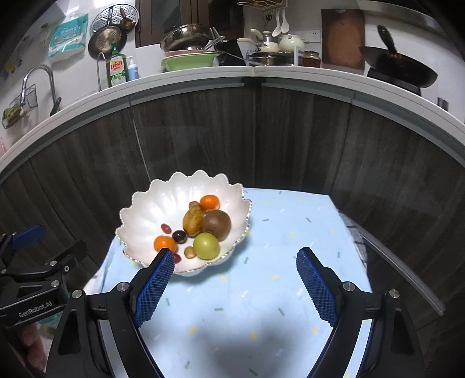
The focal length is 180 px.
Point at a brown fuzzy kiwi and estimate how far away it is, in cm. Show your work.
Pixel: (216, 224)
Endpoints: (203, 216), (229, 231)
Size in the image = sqrt((229 - 203)**2 + (231 - 216)**2) = 30 px
Actual size ~ 6.0 cm
Depth = focal length * actual size / size in the image = 180 * 6.0 / 30 = 36.0 cm
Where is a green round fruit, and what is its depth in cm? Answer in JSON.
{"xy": [205, 246], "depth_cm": 30.2}
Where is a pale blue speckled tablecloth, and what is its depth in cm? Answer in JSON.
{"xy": [261, 305], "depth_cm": 25.8}
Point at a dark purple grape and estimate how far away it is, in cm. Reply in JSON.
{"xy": [178, 236], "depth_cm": 34.1}
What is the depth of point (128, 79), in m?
0.641
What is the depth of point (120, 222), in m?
0.572
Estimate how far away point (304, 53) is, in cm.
66.6
